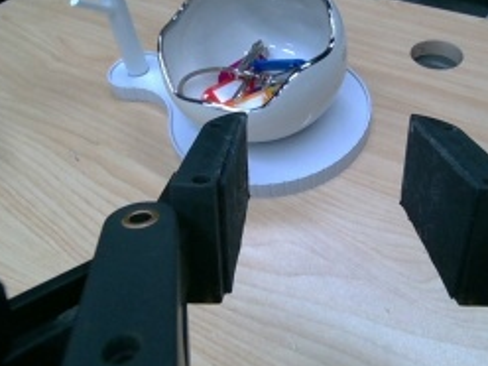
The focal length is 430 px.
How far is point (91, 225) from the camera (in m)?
0.306
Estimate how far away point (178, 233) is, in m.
0.068
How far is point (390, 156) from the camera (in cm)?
32.9
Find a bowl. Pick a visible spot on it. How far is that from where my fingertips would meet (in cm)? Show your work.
Where the fingertips would meet: at (326, 158), depth ≈ 11.2 cm
Bowl: at (250, 40), depth ≈ 36.8 cm
Ahead = object depth - fingertip depth = 36.8 - 11.2 = 25.6 cm
Right of the fingertips ≈ -4.5 cm
Down from the fingertips ≈ -8.7 cm
Straight-line distance = sqrt(ahead^2 + right^2 + down^2) = sqrt(25.6^2 + (-4.5)^2 + (-8.7)^2) = 27.4 cm
